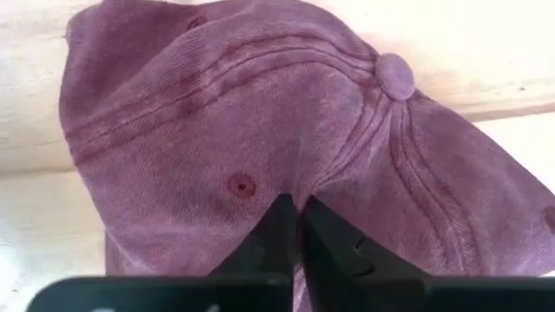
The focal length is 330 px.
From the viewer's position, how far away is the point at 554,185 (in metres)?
0.167

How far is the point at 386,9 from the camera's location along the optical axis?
0.448 ft

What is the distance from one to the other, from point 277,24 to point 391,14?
54mm

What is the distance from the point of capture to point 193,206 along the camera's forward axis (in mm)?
111

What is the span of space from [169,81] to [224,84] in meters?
0.018

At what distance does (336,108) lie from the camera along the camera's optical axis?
11.3cm

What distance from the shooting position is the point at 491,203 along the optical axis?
114 millimetres

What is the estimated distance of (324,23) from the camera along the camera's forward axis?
0.123m

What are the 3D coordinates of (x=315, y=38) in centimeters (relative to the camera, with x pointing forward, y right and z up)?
(11.7, 1.3, 4.1)

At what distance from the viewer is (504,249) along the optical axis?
0.110 m

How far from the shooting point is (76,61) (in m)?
0.109

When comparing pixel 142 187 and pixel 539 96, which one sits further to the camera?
pixel 539 96

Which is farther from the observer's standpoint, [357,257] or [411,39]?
[411,39]

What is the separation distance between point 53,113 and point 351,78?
14.5 cm

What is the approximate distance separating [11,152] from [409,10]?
0.681 ft

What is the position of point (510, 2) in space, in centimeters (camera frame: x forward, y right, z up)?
(13.4, 9.3, 6.1)

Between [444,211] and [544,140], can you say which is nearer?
[444,211]

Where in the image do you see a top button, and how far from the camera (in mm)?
[395, 73], 124 mm
